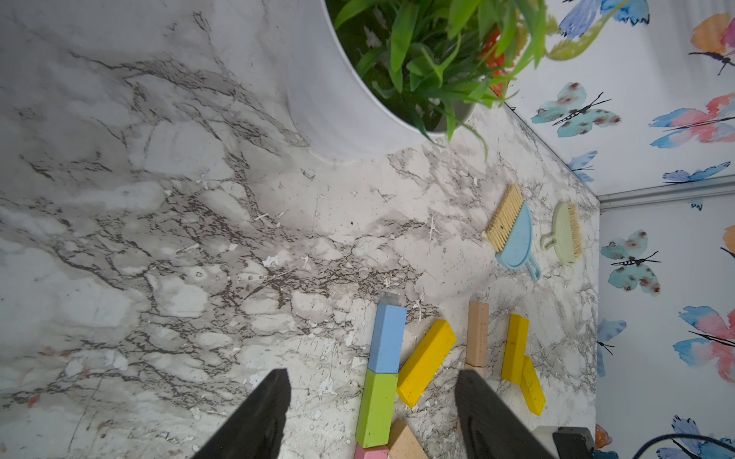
Of the pair the yellow bar at [422, 365] and the tan block at [478, 316], the one farther out is the tan block.
The yellow bar at [422, 365] is roughly 1.4 in across.
At full length, the yellow bar at [422, 365] measures close to 3.7 in.
In camera coordinates, the blue plastic dustpan at [514, 255] has a depth of 16.4 in.
